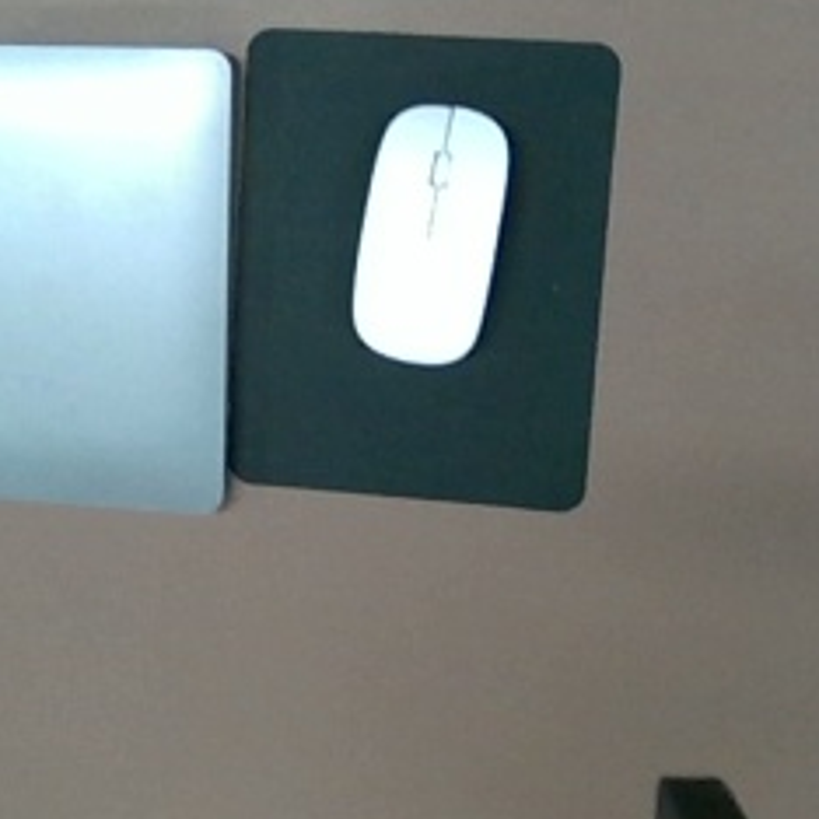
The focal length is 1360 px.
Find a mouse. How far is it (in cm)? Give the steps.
Position in the image: (442, 159)
Edge pixels: (409, 363), (451, 108)
Size in the image = √((451 − 409)² + (363 − 108)²) = 258 px
Actual size ≈ 11.3 cm
Distance = focal length × actual size ÷ size in the image = 1360 × 11.3 ÷ 258 = 59.6 cm
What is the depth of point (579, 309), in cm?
60.4
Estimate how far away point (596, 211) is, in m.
0.60
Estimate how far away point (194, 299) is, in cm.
61.5
